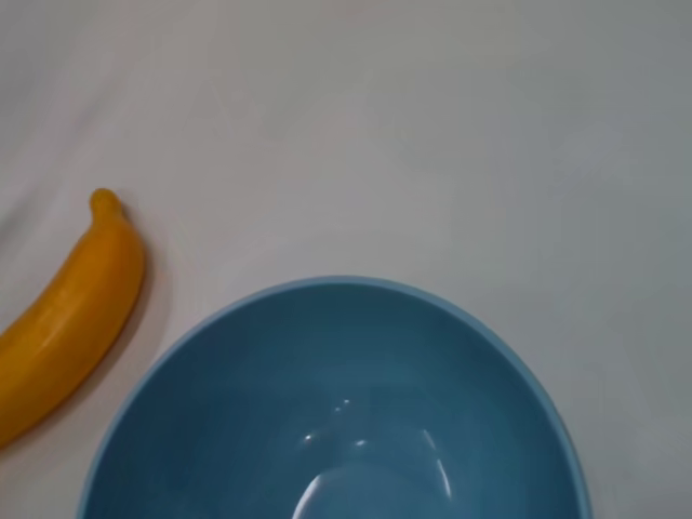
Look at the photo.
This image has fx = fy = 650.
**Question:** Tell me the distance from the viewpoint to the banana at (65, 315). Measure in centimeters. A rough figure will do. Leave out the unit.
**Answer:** 30

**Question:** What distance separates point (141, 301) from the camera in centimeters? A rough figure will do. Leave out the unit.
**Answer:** 33

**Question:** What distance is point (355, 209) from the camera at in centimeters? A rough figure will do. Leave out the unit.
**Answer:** 31

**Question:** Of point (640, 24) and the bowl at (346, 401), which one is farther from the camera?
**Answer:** point (640, 24)

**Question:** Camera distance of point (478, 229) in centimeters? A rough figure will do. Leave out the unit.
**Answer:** 29

